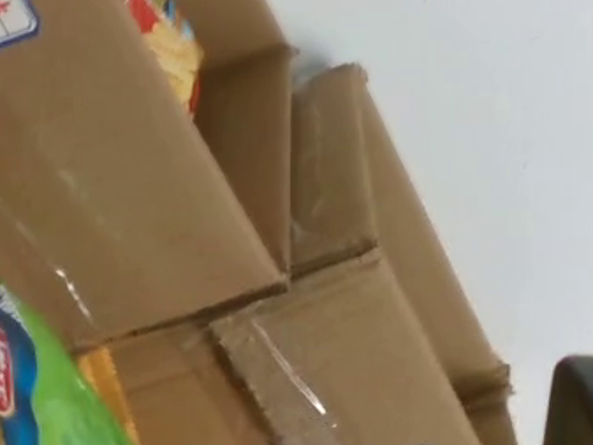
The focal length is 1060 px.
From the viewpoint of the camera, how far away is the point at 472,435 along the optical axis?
0.529 metres

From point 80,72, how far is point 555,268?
16.76 inches

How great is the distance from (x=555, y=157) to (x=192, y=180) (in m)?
0.330

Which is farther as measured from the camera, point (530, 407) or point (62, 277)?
point (530, 407)

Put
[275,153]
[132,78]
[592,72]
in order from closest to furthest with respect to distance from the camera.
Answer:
[132,78] → [275,153] → [592,72]

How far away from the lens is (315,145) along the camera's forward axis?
537 millimetres

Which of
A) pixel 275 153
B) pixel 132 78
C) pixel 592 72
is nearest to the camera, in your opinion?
pixel 132 78

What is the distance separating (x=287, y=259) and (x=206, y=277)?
4.1 centimetres

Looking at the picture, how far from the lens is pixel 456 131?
65.4 cm

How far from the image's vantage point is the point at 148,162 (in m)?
0.400

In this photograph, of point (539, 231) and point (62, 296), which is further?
point (539, 231)

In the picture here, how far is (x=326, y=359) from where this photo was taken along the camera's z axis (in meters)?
0.490

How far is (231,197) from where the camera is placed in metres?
0.416

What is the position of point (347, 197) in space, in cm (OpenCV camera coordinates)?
(2.3, -1.1, 48.9)

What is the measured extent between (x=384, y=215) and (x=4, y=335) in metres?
0.361

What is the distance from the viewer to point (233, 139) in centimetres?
53.7

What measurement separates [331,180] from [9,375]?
213 mm

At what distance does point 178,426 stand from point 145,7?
8.15 inches

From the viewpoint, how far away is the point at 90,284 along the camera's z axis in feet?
1.444

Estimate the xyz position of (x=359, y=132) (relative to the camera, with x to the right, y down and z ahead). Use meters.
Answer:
(0.032, -0.045, 0.535)

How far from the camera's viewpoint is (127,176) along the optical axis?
0.404 m

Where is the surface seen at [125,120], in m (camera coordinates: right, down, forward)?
(-0.063, -0.038, 0.389)
